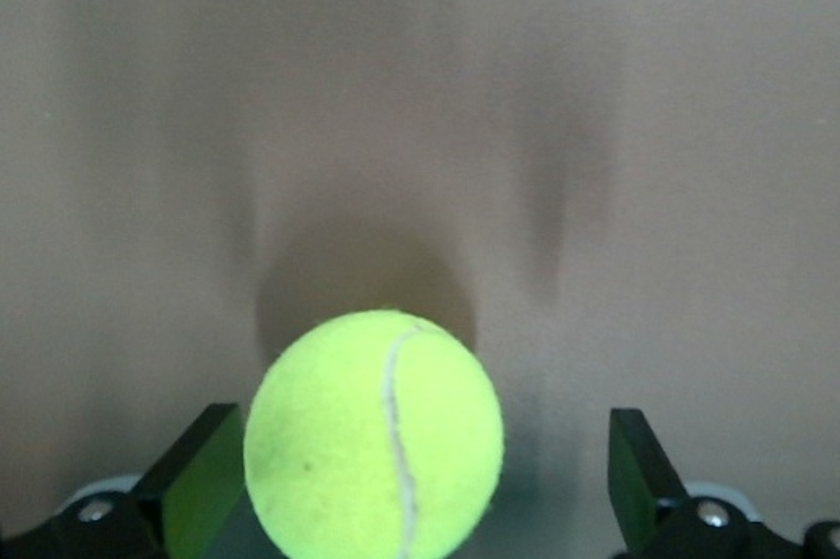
how far is the hand from the tennis ball at the finger tips
Use a full sentence.
Measured from the fingertips, the tennis ball is 3.0cm away.
